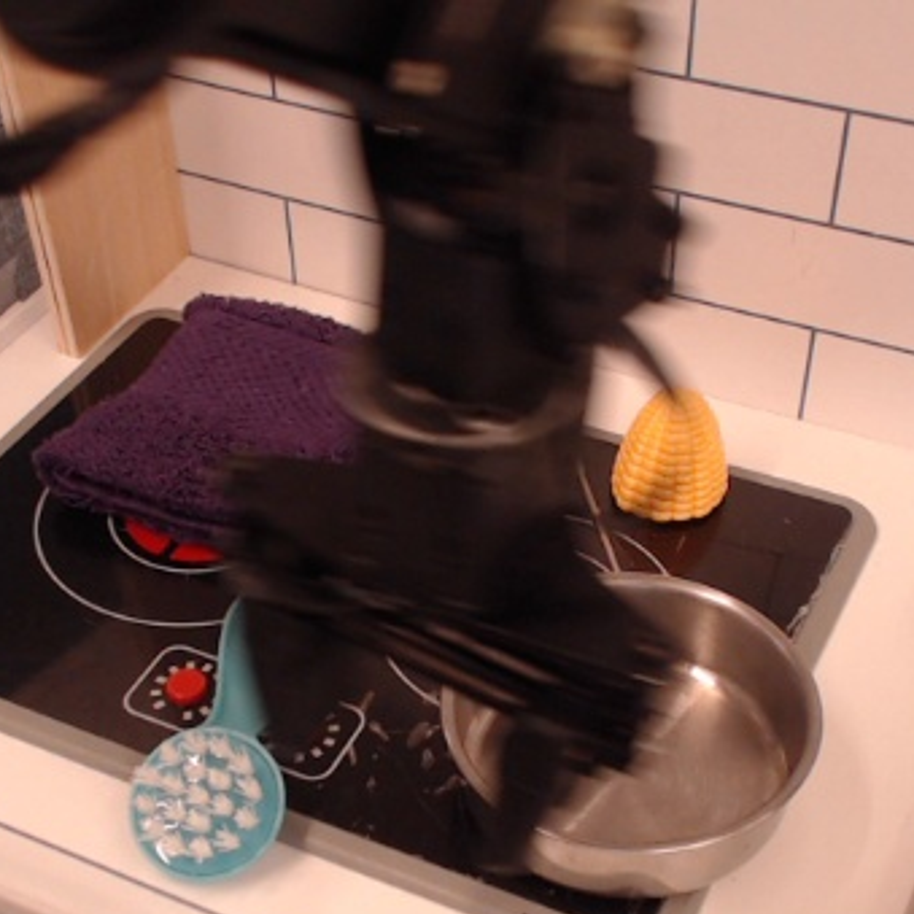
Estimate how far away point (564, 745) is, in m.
0.31
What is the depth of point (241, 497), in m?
0.33
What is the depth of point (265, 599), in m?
0.33
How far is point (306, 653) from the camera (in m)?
0.35
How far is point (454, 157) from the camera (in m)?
0.27
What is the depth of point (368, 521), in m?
0.30
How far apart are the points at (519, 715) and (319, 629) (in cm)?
5.8
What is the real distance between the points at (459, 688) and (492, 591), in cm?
2.7
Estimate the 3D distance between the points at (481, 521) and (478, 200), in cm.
5.8
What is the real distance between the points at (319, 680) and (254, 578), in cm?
3.9
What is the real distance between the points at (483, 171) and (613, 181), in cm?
2.4
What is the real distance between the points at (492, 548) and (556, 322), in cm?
5.3
